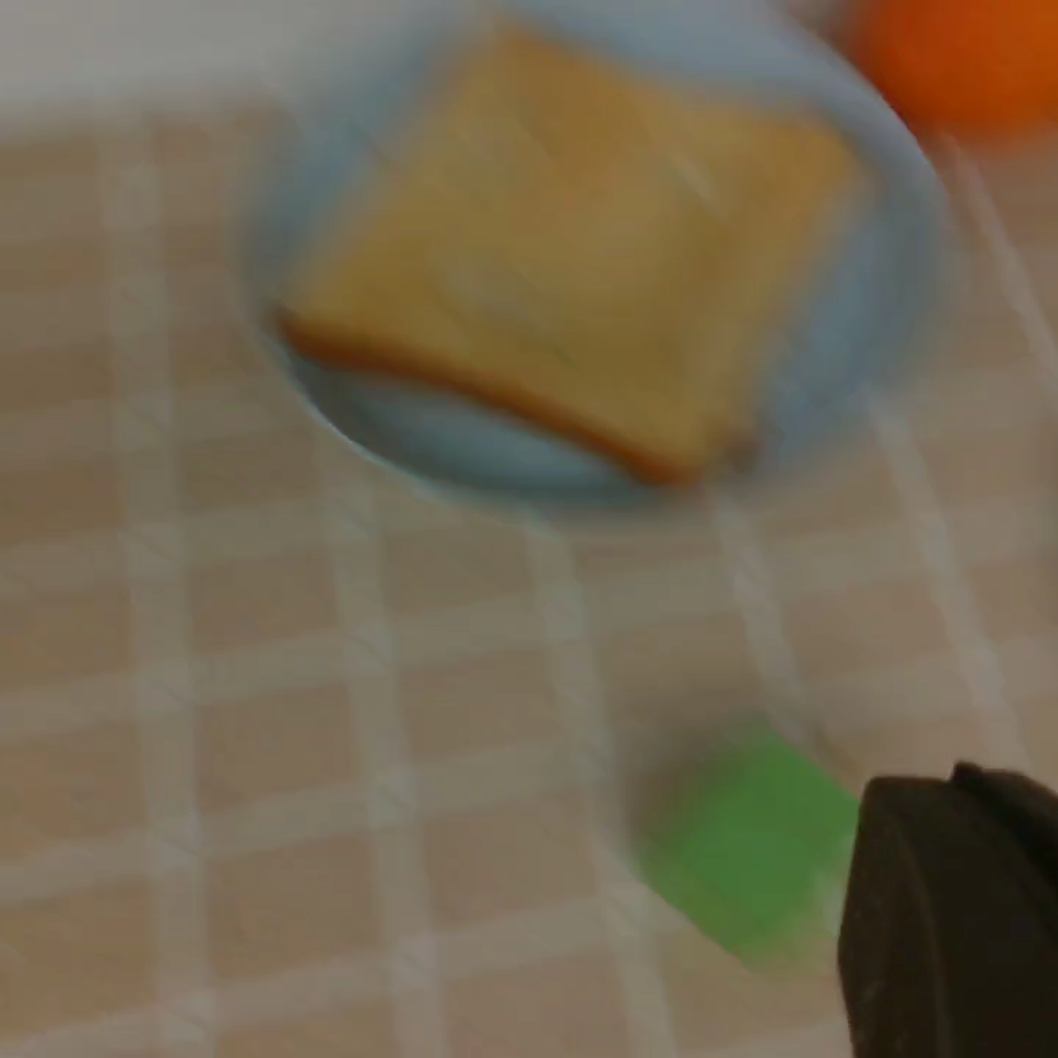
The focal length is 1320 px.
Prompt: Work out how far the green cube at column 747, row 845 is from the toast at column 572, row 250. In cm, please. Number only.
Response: 17.6

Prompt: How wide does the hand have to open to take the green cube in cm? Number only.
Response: 3.7

